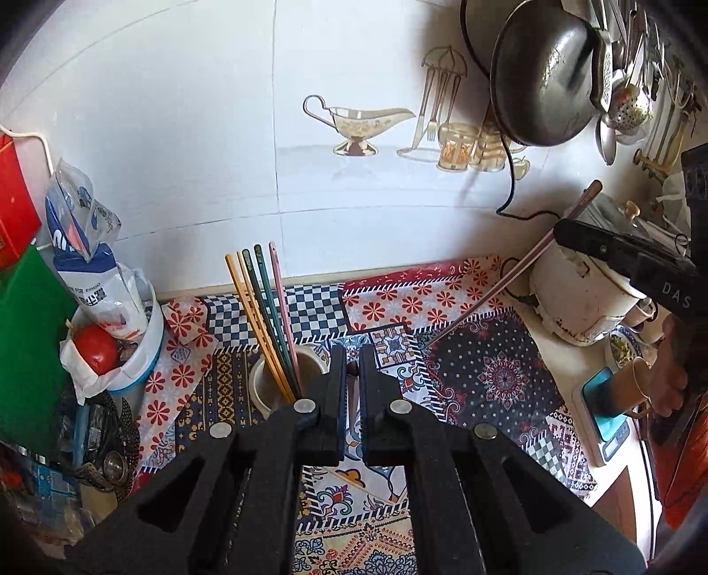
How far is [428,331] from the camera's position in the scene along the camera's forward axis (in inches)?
17.73

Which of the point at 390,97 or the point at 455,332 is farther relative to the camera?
the point at 455,332

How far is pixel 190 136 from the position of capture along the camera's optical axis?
0.235 m

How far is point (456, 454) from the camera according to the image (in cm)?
6.0

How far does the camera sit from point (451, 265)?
497 millimetres

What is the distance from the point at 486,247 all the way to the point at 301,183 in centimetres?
38.2

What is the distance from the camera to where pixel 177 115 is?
8.24 inches

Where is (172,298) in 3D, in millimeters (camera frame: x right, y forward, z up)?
(-314, 394, -25)

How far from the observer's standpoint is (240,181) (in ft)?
0.982

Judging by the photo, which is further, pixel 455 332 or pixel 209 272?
pixel 455 332

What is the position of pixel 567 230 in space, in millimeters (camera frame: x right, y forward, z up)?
(137, 133, 35)

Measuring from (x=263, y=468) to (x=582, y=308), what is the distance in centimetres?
55.2

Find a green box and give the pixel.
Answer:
(31, 345)

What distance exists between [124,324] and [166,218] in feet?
0.506

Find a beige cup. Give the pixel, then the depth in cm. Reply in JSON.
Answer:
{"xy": [270, 392], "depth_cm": 29.4}

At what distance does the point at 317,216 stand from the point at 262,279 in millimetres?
136

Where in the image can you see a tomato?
[96, 350]

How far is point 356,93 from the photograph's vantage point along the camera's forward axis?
249mm

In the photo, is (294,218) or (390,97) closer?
(390,97)

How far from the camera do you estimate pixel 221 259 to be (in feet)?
1.253
